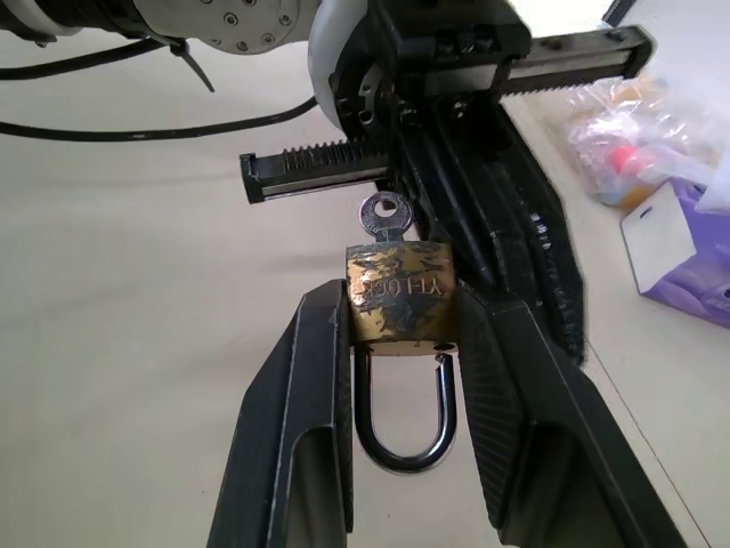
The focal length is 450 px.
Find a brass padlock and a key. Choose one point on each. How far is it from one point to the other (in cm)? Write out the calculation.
Brass padlock: pixel (399, 298), depth ≈ 9.2 cm
Key: pixel (382, 215), depth ≈ 10.5 cm
Difference in the image plane ≈ 1.9 cm
Depth difference = 10.5 − 9.2 = 1.3 cm
Total distance = √(difference in the image plane² + depth difference²) = √(1.9² + 1.3²) = 2.3 cm
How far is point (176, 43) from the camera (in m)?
0.211
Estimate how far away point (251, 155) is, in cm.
12.8
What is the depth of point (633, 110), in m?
0.471
